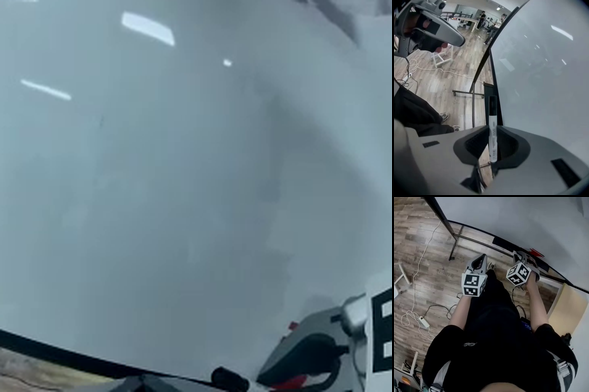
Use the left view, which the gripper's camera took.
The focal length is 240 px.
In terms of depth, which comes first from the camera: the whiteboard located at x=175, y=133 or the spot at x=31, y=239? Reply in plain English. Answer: For the whiteboard located at x=175, y=133 versus the spot at x=31, y=239, closer to the camera is the spot at x=31, y=239.
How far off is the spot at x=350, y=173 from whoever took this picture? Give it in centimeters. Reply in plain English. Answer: Relative to the camera, the spot at x=350, y=173 sits at a depth of 30.6 centimeters.
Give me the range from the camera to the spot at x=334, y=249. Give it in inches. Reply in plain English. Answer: Along the camera's viewing axis, the spot at x=334, y=249 is 11.8 inches out.
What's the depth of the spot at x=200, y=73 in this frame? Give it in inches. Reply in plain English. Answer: Along the camera's viewing axis, the spot at x=200, y=73 is 9.2 inches out.
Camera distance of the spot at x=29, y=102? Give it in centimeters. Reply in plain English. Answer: The z-distance from the camera to the spot at x=29, y=102 is 17.8 centimeters.
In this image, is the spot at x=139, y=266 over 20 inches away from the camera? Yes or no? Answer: no
